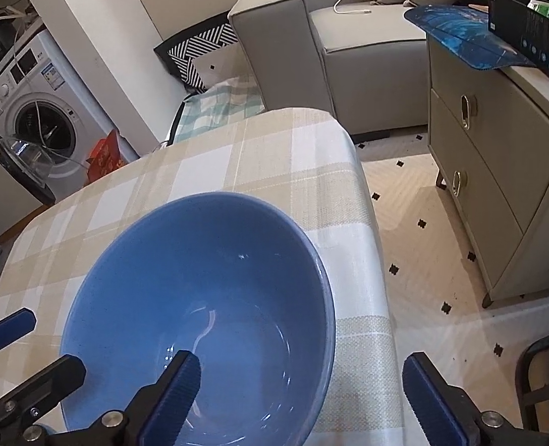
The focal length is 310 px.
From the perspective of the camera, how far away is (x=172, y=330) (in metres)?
0.20

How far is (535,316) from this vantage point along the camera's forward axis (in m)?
0.47

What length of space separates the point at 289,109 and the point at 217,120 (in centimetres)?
98.6

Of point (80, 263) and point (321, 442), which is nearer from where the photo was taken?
point (321, 442)

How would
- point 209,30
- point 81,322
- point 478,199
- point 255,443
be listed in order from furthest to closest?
point 209,30, point 478,199, point 81,322, point 255,443

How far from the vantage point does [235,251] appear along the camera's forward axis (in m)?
0.19

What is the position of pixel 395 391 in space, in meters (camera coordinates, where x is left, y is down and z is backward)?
(-0.073, 0.101, -0.157)

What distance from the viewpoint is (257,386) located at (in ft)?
0.57

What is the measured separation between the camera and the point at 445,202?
0.73m

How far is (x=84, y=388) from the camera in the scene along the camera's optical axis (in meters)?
0.14

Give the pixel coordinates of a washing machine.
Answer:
(39, 130)

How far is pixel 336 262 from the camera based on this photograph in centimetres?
21.9

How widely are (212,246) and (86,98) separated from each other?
1.19 meters

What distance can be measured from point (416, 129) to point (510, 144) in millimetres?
690

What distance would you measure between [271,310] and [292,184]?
134 millimetres

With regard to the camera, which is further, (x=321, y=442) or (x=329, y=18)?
(x=329, y=18)

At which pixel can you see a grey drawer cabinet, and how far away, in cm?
[539,155], 24.2 cm

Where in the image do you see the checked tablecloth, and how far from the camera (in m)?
[286,155], 0.314 m

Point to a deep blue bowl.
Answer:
[206,291]

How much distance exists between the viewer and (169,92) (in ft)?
4.44

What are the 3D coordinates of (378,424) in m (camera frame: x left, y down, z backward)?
(-0.059, 0.114, -0.143)

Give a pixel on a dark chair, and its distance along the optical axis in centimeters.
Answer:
[548, 393], 29.3 centimeters
